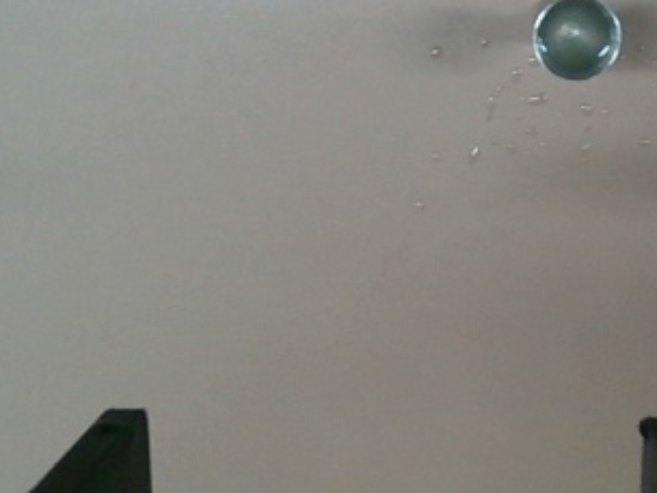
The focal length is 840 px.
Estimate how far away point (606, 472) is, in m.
0.655
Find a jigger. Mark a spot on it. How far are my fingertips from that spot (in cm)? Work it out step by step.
Where the fingertips would meet: at (397, 458), depth ≈ 16.4 cm
Jigger: at (578, 31), depth ≈ 46.8 cm
Forward = object depth − fingertip depth = 46.8 − 16.4 = 30.4 cm
Right of the fingertips ≈ 8.2 cm
Down from the fingertips ≈ -12.4 cm
Distance = √(forward² + right² + down²) = √(30.4² + 8.2² + (-12.4)²) = 33.8 cm
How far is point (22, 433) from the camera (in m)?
0.690
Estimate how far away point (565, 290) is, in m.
0.623
